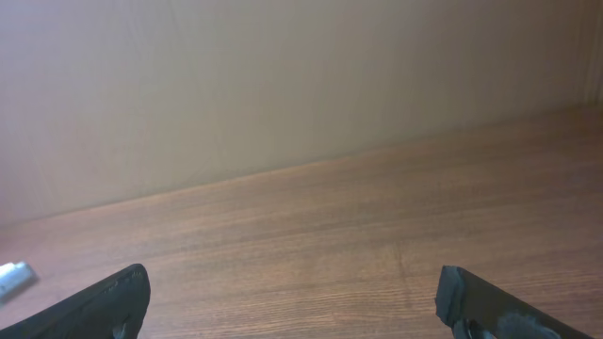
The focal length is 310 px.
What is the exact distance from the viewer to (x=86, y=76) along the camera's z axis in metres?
0.592

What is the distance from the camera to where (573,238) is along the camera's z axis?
308 mm

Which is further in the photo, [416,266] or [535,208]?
[535,208]

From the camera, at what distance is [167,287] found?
1.296ft

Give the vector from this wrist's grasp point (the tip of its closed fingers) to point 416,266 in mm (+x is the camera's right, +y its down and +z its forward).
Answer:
(127, 70, 232)

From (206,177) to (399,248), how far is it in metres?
0.461

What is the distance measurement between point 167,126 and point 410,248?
1.705 feet

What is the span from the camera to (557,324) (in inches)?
2.39

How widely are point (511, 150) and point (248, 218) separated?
43.9 cm

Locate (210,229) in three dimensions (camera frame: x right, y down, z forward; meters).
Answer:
(-0.143, 0.099, 0.498)

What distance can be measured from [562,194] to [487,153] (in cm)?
13.7

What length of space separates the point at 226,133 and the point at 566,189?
55.3 cm

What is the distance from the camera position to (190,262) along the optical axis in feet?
1.411

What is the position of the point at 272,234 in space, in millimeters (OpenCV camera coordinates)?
(-37, 95, 445)

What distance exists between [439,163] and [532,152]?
0.134 meters

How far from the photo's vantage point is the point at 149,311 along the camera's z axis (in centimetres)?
36.4

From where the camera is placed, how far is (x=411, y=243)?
0.359 metres

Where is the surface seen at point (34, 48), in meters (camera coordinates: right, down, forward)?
(-0.499, -0.227, 0.572)

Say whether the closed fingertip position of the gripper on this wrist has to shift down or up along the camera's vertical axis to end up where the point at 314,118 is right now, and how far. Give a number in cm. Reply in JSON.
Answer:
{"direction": "up", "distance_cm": 13.5}

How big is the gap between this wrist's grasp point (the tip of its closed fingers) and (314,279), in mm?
268

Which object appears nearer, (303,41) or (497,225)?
(497,225)

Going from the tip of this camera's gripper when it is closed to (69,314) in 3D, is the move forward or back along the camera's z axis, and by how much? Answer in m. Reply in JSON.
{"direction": "back", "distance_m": 0.033}

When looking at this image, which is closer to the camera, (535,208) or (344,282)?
(344,282)

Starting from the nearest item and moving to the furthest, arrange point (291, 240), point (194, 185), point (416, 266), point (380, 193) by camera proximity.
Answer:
point (416, 266) < point (291, 240) < point (380, 193) < point (194, 185)

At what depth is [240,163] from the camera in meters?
0.659

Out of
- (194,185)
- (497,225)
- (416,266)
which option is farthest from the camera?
(194,185)

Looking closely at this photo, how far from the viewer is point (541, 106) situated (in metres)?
0.577
